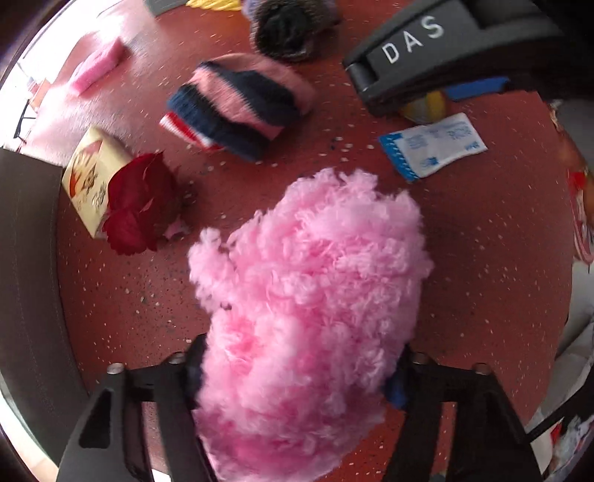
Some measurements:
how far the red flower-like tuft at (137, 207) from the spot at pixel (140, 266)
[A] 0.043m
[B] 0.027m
A
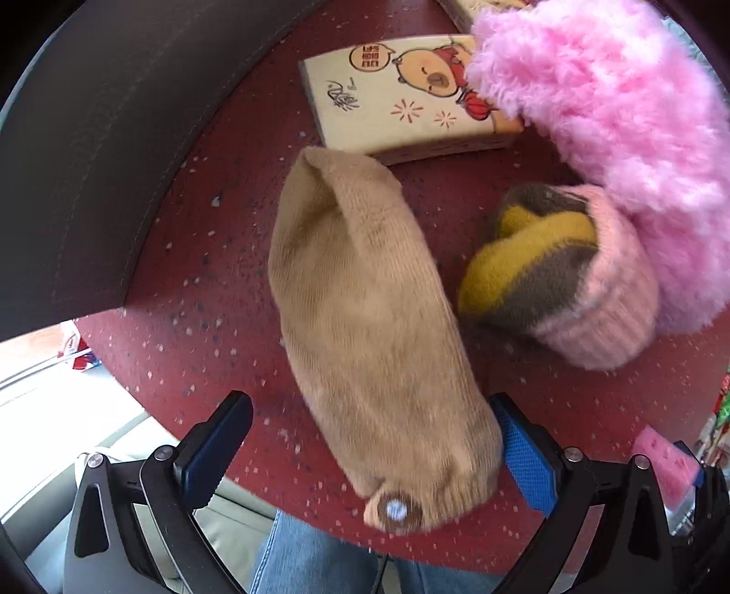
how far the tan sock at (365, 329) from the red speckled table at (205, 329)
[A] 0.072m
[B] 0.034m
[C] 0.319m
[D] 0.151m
A
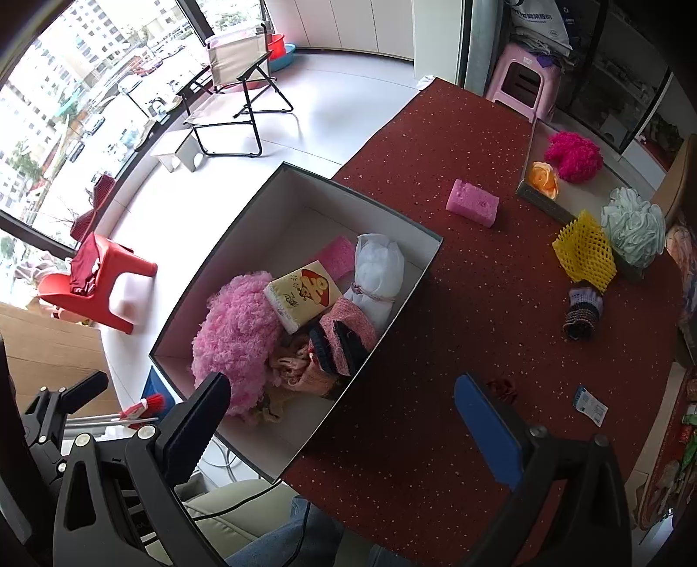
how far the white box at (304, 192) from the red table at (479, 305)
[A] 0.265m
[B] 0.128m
A
